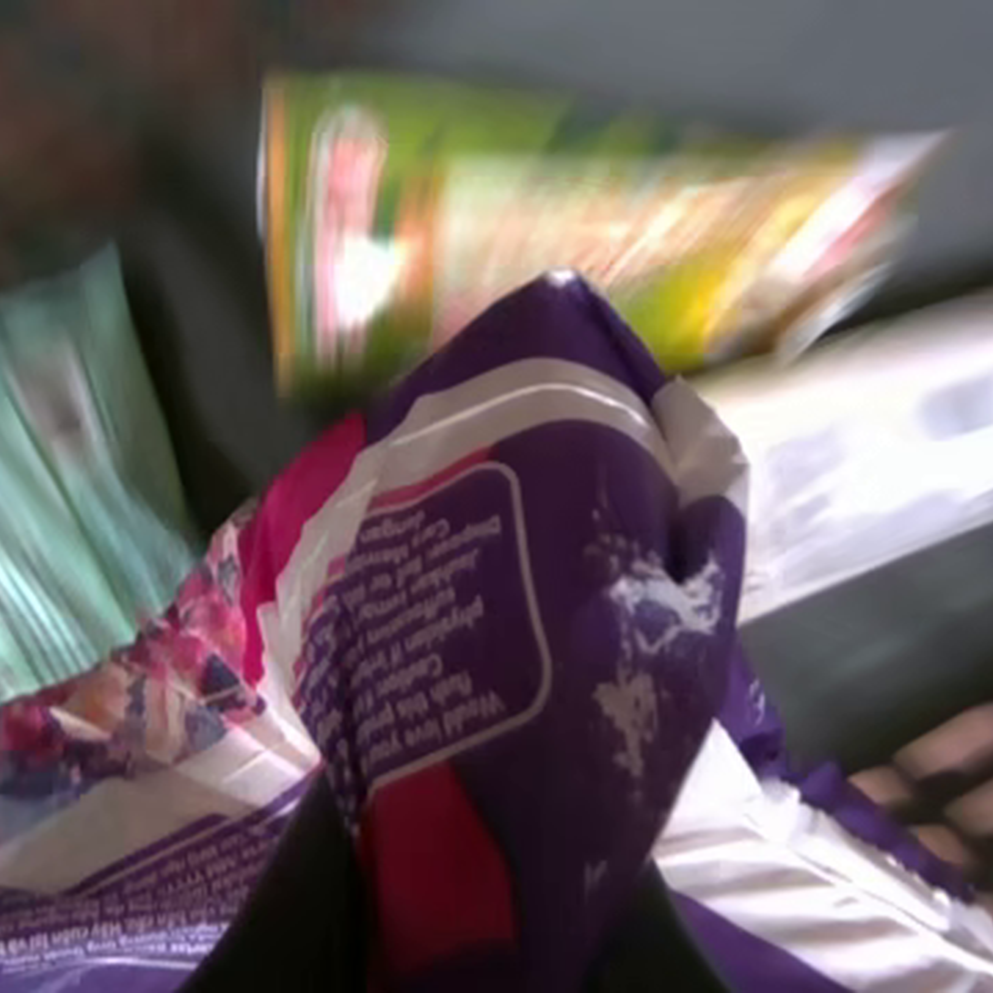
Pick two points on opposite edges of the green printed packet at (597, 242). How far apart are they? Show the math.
True span ≈ 13.4 cm
Edge pixels: (266, 242), (889, 242)
Span in the image = 889 - 266 = 623 px
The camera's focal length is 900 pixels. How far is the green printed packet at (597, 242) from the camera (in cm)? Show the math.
Depth = focal length * true span / span in the image = 900 * 13.4 / 623 = 19.4 cm
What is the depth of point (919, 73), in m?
0.22
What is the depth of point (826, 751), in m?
0.26
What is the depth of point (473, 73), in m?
0.22
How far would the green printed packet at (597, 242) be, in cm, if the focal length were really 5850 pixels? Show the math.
Depth = focal length * true span / span in the image = 5850 * 13.4 / 623 = 125.8 cm
